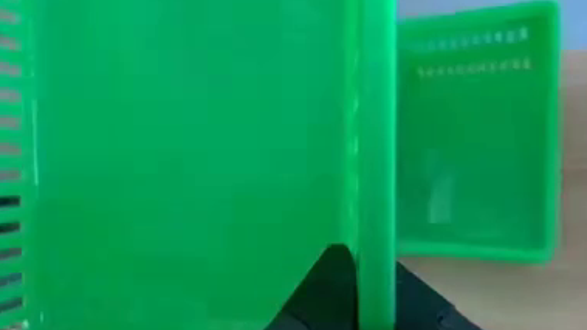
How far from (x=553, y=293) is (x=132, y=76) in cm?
25.2

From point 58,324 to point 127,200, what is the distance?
0.055 metres

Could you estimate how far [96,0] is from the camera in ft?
0.613

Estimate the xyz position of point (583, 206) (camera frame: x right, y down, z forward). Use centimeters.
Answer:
(17.3, 2.5, 29.0)

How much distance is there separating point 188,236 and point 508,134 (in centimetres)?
23.6

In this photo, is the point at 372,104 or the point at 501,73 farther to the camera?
the point at 501,73

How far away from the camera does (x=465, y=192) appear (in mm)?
323

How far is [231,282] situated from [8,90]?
0.347 feet

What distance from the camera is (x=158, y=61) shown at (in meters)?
0.182

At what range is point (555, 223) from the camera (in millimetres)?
247

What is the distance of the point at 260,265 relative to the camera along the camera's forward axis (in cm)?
17.1

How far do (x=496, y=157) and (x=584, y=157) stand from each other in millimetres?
51

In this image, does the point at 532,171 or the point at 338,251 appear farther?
the point at 532,171

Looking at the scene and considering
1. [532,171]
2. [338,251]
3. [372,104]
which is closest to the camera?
[372,104]

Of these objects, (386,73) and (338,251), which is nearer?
(386,73)

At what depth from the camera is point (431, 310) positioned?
0.069m

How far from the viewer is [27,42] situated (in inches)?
7.45

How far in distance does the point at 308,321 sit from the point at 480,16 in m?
0.286

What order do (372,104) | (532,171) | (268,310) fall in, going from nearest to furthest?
(372,104)
(268,310)
(532,171)

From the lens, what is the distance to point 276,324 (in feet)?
0.214

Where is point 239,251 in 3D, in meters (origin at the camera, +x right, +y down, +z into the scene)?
(-0.019, 0.030, 0.173)

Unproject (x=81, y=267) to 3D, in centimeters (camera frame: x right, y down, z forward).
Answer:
(-7.9, 3.8, 18.6)

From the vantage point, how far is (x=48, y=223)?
0.619 feet
